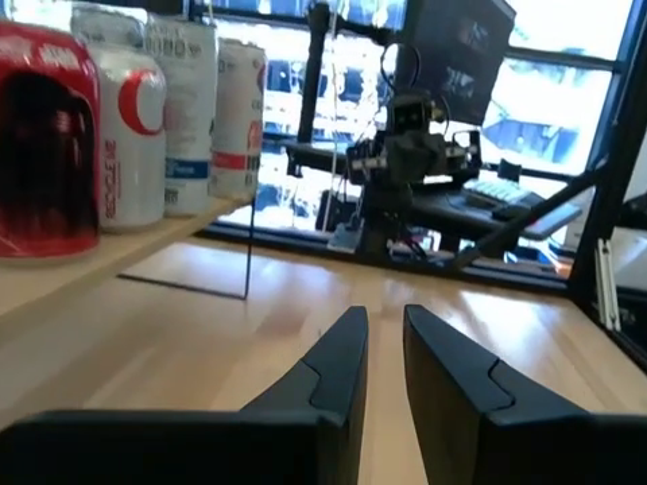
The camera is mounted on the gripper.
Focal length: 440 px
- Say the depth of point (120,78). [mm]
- 278 mm
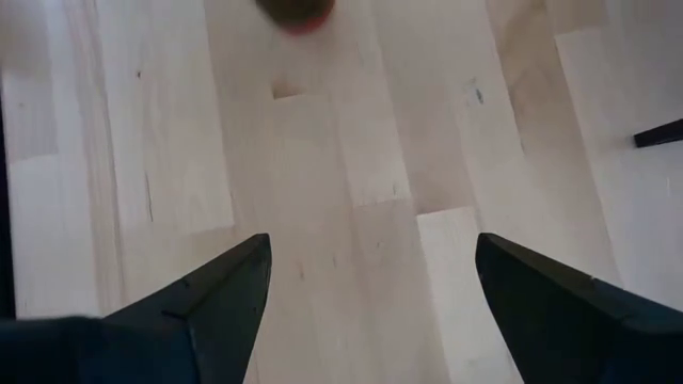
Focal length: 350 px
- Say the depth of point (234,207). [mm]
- 279 mm
